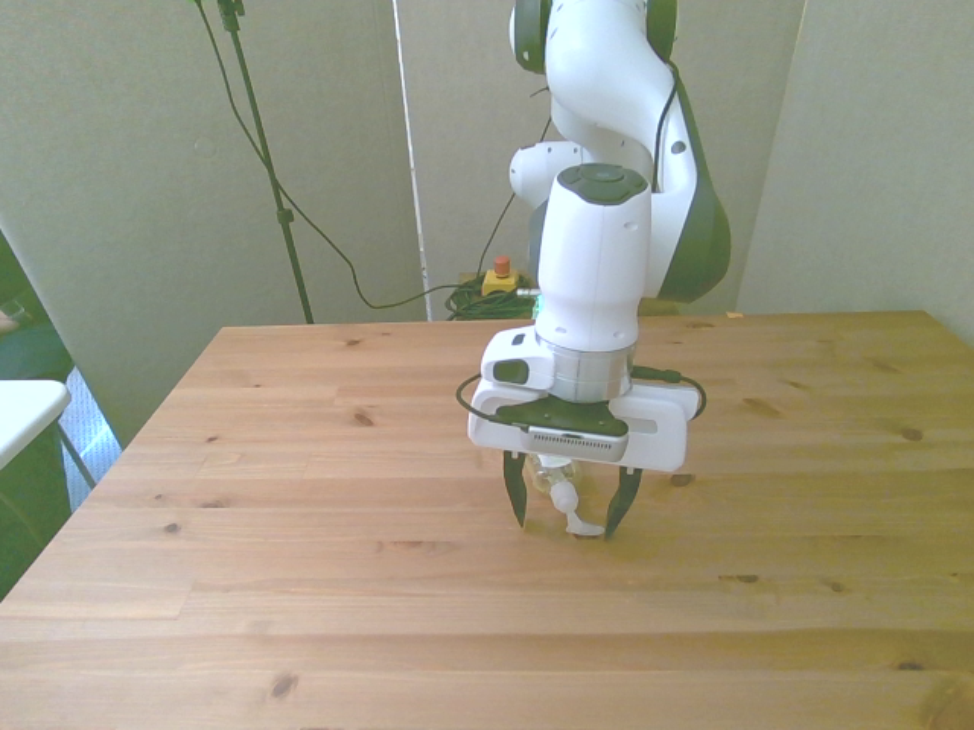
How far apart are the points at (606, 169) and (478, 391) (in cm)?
21.5
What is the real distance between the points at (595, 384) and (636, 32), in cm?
37.5
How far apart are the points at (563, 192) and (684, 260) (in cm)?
13.8
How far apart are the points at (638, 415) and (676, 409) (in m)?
0.03
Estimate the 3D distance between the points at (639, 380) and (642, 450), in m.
0.07
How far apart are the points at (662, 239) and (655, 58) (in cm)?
21.7
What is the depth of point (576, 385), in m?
0.49
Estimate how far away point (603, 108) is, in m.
0.62
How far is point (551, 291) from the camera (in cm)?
47.0
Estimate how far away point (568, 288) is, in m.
0.46
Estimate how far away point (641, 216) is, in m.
0.44
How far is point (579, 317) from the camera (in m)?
0.47
